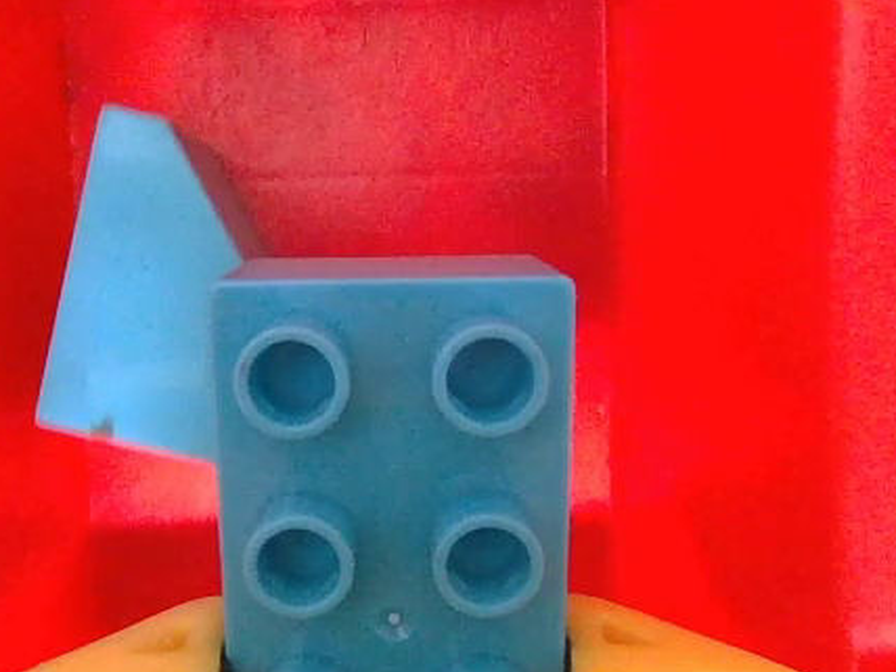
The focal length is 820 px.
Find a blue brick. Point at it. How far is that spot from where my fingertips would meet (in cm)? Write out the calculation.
Where the fingertips would meet: pixel (391, 639), depth: about 9.3 cm
Blue brick: pixel (396, 539), depth: about 7.2 cm
Forward = object depth - fingertip depth = 7.2 - 9.3 = -2.1 cm
Right of the fingertips: about 0.0 cm
Down from the fingertips: about -1.7 cm
Total distance = sqrt(forward^2 + right^2 + down^2) = sqrt((-2.1)^2 + 0.0^2 + (-1.7)^2) = 2.7 cm
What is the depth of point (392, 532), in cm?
7.2
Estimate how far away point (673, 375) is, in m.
0.126
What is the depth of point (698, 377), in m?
0.116
